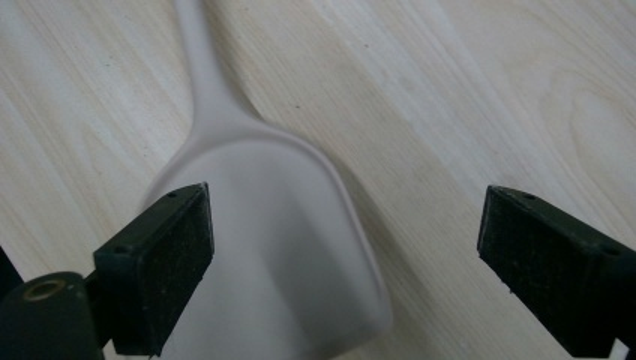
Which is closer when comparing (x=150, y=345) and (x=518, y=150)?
(x=150, y=345)

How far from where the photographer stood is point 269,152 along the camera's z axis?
0.499ft

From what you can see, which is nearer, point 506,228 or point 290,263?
point 506,228

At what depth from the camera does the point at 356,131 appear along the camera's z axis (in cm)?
15.1

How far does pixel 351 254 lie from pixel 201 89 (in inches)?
4.13

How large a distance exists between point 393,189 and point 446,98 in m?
0.048

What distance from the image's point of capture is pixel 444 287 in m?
0.145

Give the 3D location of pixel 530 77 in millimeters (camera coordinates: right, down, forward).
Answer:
(97, -47, 147)

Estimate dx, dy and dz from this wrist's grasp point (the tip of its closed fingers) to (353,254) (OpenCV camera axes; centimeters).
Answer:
(0.7, 2.7, 3.5)

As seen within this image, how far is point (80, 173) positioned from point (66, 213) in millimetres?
21

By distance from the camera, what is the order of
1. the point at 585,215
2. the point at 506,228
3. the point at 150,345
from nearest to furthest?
the point at 150,345 → the point at 506,228 → the point at 585,215

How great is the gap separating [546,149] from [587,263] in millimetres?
101

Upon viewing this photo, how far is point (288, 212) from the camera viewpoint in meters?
0.150

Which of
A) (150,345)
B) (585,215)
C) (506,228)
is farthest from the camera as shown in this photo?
(585,215)

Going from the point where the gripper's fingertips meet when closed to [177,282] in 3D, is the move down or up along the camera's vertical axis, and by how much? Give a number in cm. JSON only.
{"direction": "down", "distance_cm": 1.8}

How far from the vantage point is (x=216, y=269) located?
0.494 ft

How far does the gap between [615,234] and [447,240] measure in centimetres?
7.2

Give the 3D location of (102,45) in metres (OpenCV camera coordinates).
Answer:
(-0.106, -0.066, 0.160)

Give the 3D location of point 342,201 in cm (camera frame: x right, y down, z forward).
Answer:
(1.2, 1.0, 14.9)

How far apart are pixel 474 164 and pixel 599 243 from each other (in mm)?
86

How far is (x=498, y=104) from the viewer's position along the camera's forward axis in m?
0.147

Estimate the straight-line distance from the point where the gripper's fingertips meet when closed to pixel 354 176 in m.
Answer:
0.039

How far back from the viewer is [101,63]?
0.525ft

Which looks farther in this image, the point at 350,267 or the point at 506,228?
the point at 350,267

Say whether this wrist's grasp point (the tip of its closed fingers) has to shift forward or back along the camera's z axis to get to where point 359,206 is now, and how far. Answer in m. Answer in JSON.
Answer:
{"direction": "forward", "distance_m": 0.036}

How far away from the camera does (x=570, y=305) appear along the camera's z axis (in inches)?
2.62

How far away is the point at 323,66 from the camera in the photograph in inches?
6.03
